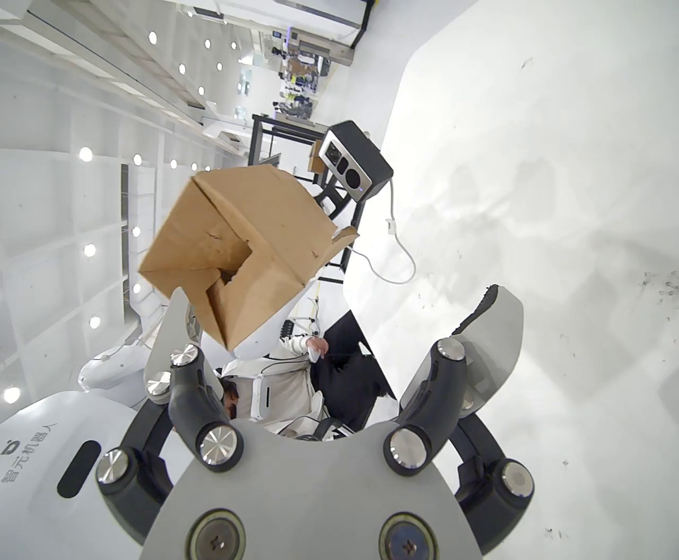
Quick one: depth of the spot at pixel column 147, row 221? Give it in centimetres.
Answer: 445.9 centimetres
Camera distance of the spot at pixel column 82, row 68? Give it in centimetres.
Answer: 286.9 centimetres
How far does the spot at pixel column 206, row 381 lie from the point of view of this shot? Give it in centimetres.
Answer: 8.3 centimetres
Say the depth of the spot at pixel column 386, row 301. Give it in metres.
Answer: 0.496 metres
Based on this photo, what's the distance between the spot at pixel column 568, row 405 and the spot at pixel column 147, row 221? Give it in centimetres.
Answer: 549.2 centimetres
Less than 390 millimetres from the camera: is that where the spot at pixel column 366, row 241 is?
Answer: Nope
